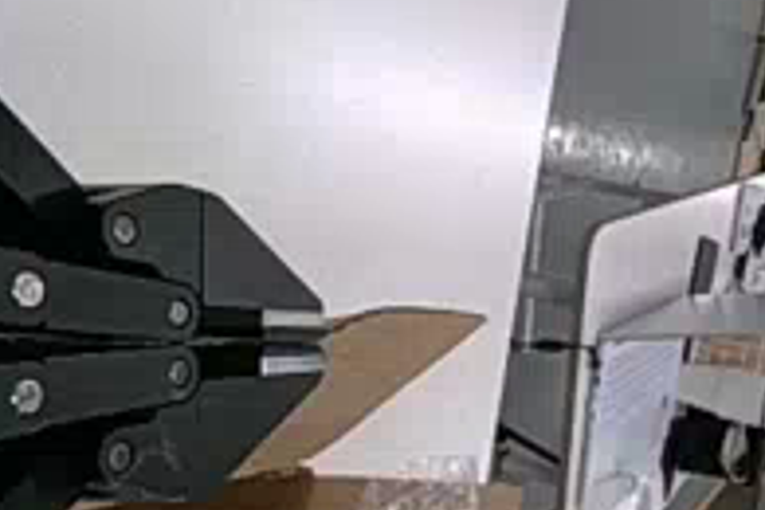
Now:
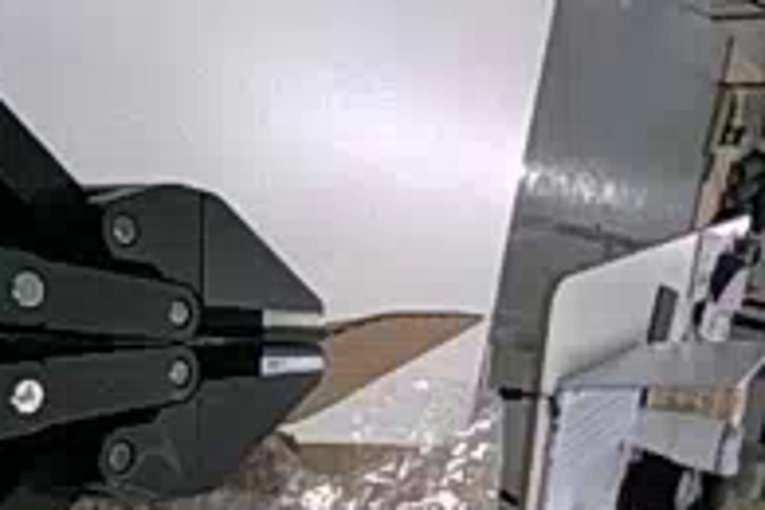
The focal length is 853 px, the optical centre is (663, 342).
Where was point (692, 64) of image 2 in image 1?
[728, 19]
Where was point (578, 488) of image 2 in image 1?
[621, 443]
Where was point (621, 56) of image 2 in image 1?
[656, 11]
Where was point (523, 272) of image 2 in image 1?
[559, 226]
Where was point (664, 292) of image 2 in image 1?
[705, 243]
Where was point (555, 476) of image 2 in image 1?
[597, 430]
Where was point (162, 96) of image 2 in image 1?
out of view
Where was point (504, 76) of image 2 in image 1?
out of view
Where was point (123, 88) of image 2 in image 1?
out of view
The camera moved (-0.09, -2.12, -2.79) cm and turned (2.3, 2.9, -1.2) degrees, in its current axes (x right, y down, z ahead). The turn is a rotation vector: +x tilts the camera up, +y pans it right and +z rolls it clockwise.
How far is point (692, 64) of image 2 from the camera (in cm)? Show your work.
In image 1: (728, 19)
Lens distortion: small
Corrected for the turn = (728, 19) rotated by (-2.3, -2.9, 1.2) degrees = (690, 59)
Shift in y = 59 - 64 = -5 px, too small to triangulate
Depth ~ 393.9 cm
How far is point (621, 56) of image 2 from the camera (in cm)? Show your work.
In image 1: (656, 11)
Lens distortion: small
Corrected for the turn = (656, 11) rotated by (-2.3, -2.9, 1.2) degrees = (620, 49)
Shift in y = 49 - 56 = -7 px, too small to triangulate
Depth ~ 313.6 cm
